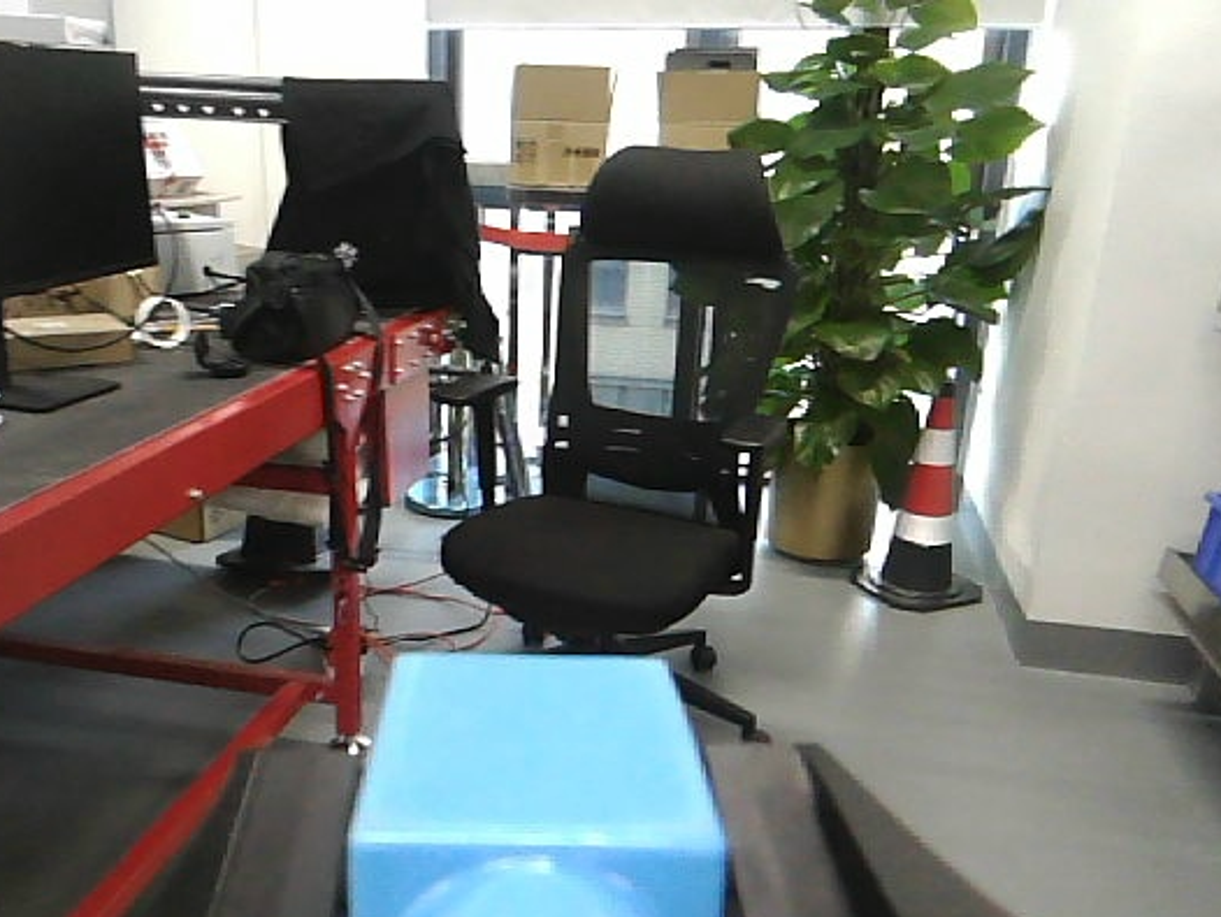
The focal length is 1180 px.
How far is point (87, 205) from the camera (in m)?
1.70
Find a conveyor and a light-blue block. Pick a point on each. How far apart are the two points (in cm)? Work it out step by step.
Conveyor: pixel (63, 523), depth ≈ 129.9 cm
Light-blue block: pixel (537, 792), depth ≈ 9.0 cm
Difference in the image plane ≈ 50.6 cm
Depth difference = 129.9 - 9.0 = 120.9 cm
Total distance = √(difference in the image plane² + depth difference²) = √(50.6² + 120.9²) = 131.1 cm
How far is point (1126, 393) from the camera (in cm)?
218.8
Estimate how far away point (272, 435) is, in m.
1.74
